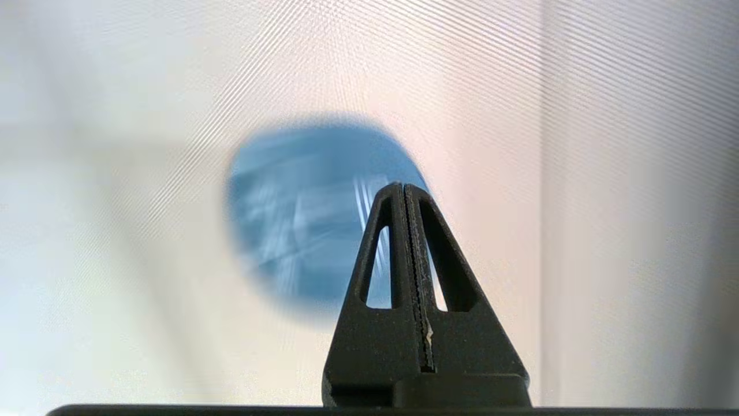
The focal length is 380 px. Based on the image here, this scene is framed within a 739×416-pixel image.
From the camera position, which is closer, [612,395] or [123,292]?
[612,395]

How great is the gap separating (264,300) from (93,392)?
0.245 meters

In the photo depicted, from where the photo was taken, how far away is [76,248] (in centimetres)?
25.5

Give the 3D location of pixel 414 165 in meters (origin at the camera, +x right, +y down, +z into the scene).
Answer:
(0.019, -0.021, 0.165)

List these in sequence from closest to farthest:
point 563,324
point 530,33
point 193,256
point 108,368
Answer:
point 530,33, point 563,324, point 193,256, point 108,368

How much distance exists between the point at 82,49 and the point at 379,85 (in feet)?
0.494

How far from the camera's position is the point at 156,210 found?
0.221m

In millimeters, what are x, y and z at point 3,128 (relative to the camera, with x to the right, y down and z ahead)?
(-214, -49, 217)

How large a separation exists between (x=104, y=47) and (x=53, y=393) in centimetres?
36.1

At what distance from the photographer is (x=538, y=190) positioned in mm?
149

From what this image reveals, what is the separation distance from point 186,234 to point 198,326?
0.072 metres

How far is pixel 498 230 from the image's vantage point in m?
0.165

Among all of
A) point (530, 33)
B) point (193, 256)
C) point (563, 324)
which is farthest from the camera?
point (193, 256)

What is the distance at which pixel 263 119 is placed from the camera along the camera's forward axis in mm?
182

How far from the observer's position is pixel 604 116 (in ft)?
0.434

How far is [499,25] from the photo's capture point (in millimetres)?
125

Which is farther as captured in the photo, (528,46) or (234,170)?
(234,170)

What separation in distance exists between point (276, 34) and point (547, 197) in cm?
13.0

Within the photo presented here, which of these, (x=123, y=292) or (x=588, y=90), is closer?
(x=588, y=90)

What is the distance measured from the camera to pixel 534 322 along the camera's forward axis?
0.598ft

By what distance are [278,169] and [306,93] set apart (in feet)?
0.145

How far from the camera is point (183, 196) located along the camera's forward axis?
0.224 metres

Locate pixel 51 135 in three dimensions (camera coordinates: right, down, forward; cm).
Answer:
(-18.0, -4.3, 21.0)
